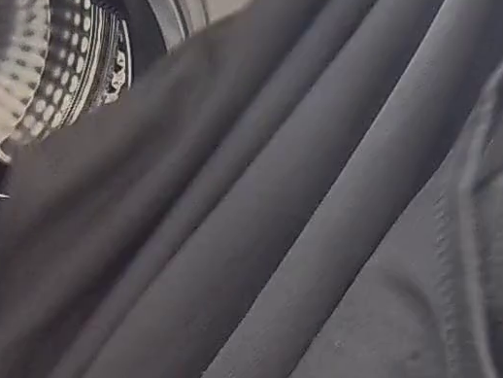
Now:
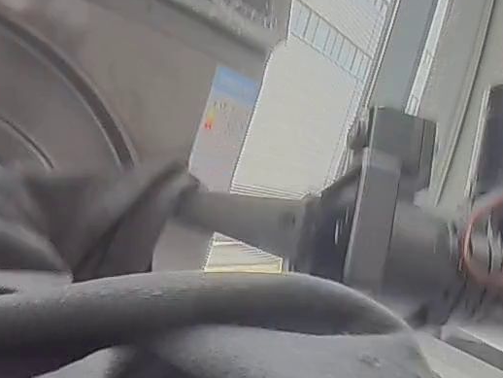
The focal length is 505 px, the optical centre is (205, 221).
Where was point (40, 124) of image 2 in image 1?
out of view
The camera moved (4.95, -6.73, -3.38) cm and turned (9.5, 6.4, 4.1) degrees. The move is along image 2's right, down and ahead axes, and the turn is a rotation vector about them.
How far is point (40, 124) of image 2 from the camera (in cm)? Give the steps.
Match in image 1: out of view, so can't triangulate
Estimated depth ≈ 30.6 cm
